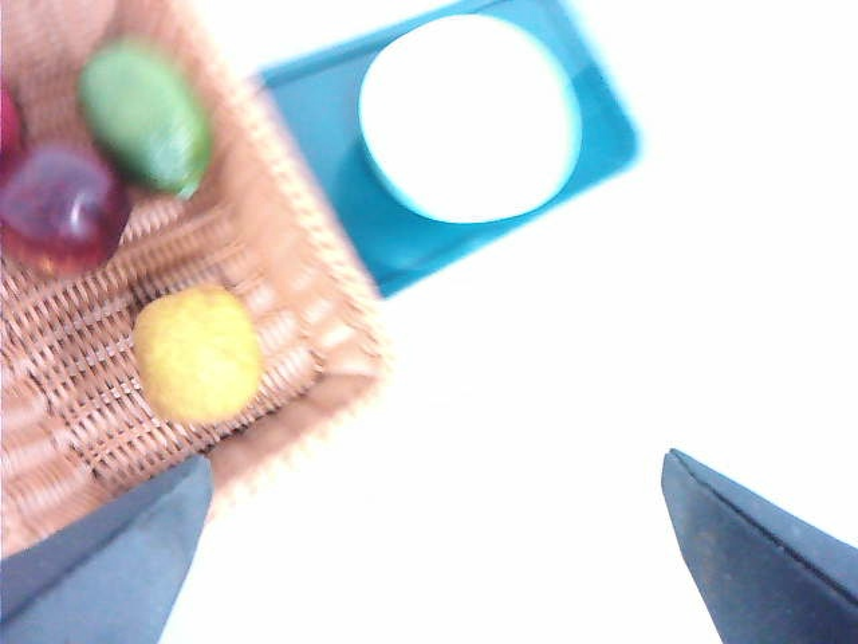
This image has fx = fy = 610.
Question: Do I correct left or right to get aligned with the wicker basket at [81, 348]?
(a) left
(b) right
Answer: (a) left

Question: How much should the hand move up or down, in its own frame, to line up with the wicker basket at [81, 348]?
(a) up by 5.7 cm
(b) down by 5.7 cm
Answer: (b) down by 5.7 cm

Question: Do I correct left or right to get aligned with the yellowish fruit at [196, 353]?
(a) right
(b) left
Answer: (b) left

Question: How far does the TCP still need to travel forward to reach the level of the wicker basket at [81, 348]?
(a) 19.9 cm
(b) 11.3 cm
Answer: (a) 19.9 cm

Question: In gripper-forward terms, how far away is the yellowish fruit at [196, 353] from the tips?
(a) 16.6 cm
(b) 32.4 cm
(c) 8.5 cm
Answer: (a) 16.6 cm

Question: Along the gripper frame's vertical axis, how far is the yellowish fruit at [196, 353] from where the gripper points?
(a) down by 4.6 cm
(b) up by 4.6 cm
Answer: (a) down by 4.6 cm

